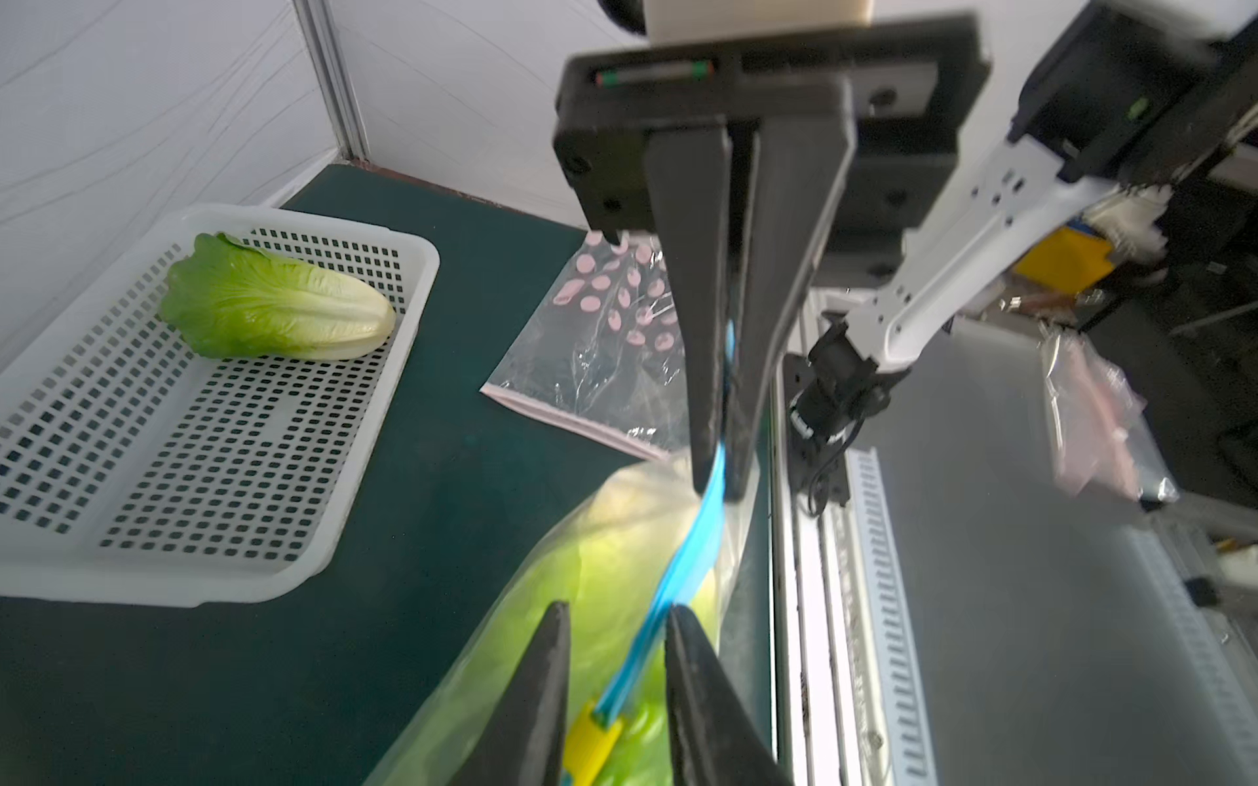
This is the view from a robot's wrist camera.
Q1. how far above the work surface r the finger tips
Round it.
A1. The tips are 13 inches up.

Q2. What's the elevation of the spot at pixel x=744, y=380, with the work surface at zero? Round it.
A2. It's 15 inches up.

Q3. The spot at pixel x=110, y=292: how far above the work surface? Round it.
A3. It's 4 inches up.

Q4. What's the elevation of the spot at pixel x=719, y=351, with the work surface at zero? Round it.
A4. It's 15 inches up.

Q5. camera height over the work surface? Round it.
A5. The camera is at 17 inches.

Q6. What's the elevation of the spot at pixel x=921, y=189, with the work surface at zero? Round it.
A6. Its height is 15 inches.

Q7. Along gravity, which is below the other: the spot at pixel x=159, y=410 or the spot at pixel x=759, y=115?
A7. The spot at pixel x=159, y=410 is lower.

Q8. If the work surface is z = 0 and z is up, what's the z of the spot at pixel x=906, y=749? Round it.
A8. It's 0 inches up.

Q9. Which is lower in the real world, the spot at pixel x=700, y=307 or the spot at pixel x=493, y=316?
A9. The spot at pixel x=493, y=316 is lower.

